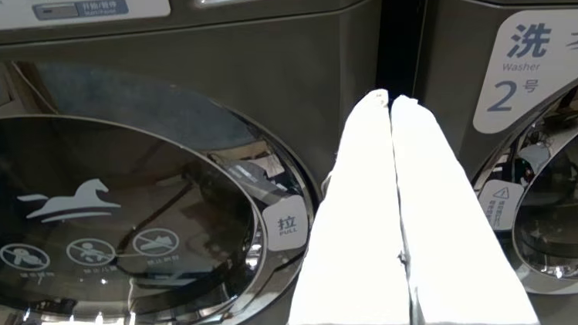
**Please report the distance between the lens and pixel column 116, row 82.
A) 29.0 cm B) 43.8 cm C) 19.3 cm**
B

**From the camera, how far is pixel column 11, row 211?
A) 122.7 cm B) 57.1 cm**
B

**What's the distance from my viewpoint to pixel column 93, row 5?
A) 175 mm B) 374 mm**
B

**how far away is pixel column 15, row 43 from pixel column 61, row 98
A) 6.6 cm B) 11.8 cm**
A

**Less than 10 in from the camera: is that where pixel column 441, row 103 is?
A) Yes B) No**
B

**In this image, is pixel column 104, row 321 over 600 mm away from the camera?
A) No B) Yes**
B

